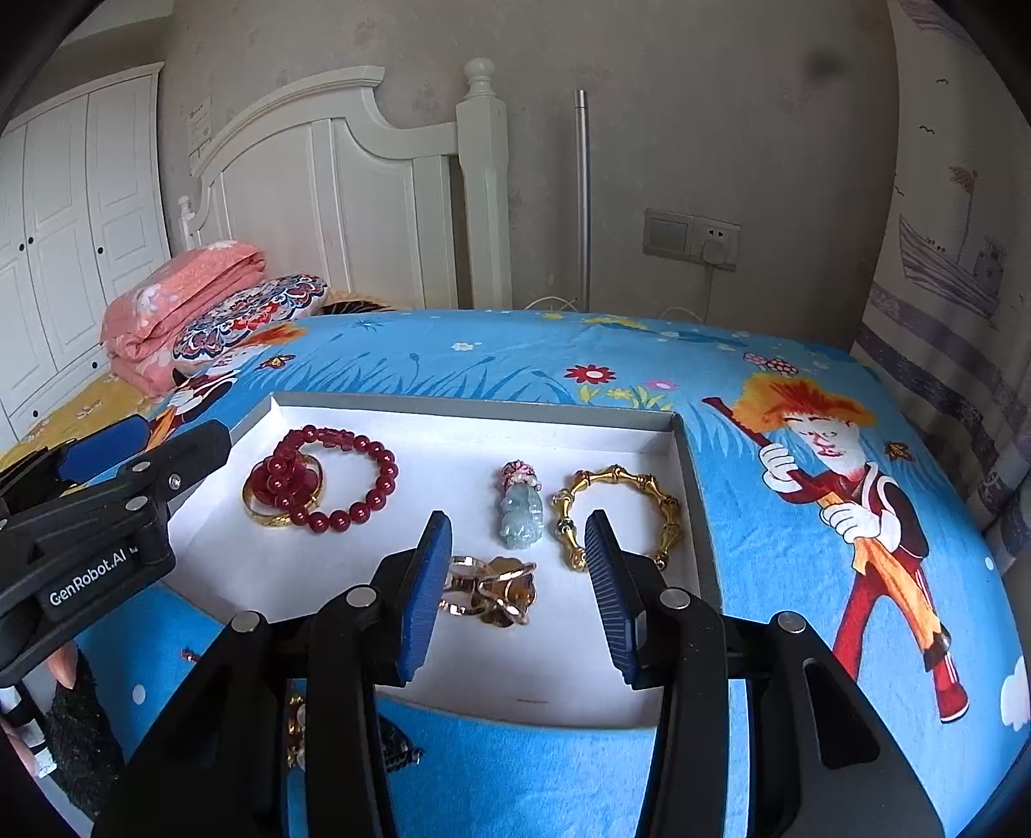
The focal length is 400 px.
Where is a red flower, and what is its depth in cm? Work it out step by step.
Pixel: (588, 374)
Endpoints: (566, 374), (614, 374)
Size in pixels = 614 - 566 = 48 px
Real size ≈ 4.1 cm
Depth = focal length × real size / size in pixels = 400 × 4.1 / 48 = 34.2 cm
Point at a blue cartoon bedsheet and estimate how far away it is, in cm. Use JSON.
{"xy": [836, 519], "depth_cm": 18.1}
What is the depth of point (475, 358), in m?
0.356
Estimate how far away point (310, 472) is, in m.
0.212
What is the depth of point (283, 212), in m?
0.861
